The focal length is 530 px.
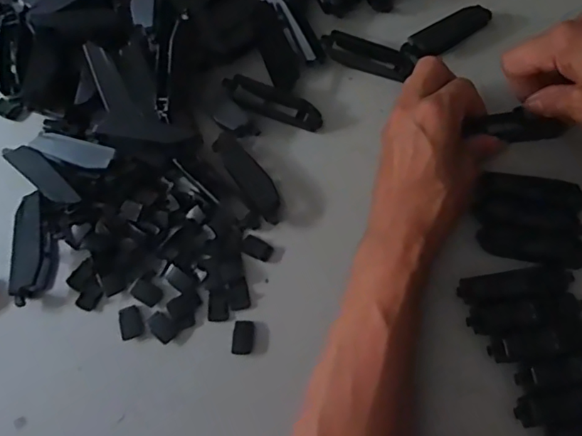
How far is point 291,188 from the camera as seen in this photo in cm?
38.1

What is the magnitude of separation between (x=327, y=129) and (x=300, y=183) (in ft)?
0.15

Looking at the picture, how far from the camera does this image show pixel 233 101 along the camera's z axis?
0.39 meters

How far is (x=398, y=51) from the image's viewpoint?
0.39 m

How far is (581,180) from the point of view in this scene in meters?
0.36

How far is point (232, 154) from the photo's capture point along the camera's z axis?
38.4cm

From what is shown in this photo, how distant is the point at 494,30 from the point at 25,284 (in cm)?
38.1

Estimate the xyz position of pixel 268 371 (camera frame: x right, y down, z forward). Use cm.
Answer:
(-1.3, 9.5, 35.2)

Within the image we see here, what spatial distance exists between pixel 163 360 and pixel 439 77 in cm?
25.6

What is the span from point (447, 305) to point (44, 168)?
0.948ft

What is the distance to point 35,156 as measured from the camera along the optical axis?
0.39 metres

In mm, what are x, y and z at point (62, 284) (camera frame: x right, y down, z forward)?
(-151, 43, 382)

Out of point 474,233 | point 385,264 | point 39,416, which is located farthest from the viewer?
point 39,416

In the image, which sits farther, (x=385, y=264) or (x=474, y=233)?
(x=474, y=233)

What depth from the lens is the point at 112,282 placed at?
14.70 inches

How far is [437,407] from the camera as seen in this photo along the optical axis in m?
0.33

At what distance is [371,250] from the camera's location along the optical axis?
1.075ft

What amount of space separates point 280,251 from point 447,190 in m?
0.12

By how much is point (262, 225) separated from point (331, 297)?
0.07 meters

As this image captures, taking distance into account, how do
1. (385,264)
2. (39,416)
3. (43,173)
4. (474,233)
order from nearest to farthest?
(385,264) < (474,233) < (43,173) < (39,416)

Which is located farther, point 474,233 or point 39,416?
point 39,416

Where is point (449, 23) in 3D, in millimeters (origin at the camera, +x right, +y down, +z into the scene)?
(122, -149, 388)

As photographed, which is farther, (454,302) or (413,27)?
(413,27)
